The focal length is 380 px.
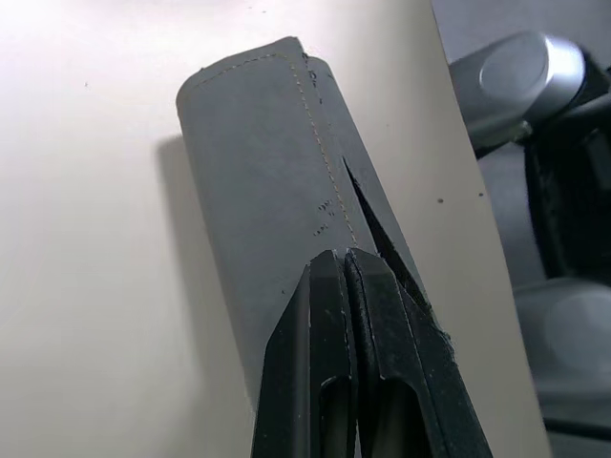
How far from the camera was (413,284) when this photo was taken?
0.105 meters

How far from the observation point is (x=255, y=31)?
174mm

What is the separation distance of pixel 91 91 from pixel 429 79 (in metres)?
0.149

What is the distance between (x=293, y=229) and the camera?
0.109 meters

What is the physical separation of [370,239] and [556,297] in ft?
0.867

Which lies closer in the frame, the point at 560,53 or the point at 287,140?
the point at 287,140

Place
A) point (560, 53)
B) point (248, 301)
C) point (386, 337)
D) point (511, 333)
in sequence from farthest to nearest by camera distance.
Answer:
1. point (560, 53)
2. point (511, 333)
3. point (248, 301)
4. point (386, 337)

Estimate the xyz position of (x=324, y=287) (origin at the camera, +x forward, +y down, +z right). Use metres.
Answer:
(0.074, 0.011, 0.004)

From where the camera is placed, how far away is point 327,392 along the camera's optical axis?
5.7 cm

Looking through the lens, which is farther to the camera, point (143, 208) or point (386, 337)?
point (143, 208)

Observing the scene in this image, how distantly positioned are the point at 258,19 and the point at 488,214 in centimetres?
13.6

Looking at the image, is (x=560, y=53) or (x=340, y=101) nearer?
(x=340, y=101)

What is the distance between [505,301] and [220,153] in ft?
0.391

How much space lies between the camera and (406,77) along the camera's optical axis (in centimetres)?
17.5

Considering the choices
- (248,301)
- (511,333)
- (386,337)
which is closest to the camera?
(386,337)

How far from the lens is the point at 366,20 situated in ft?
0.601

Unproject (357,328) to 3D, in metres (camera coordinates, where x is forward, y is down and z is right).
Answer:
(0.067, 0.017, 0.009)

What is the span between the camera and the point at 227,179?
11.8cm

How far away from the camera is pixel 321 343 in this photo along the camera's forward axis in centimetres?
6.3

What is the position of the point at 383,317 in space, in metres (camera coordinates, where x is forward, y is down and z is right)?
(0.066, 0.015, 0.014)

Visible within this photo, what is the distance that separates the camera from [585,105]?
1.049 ft

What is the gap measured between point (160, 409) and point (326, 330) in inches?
3.45

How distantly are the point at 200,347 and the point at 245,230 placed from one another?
0.047 metres
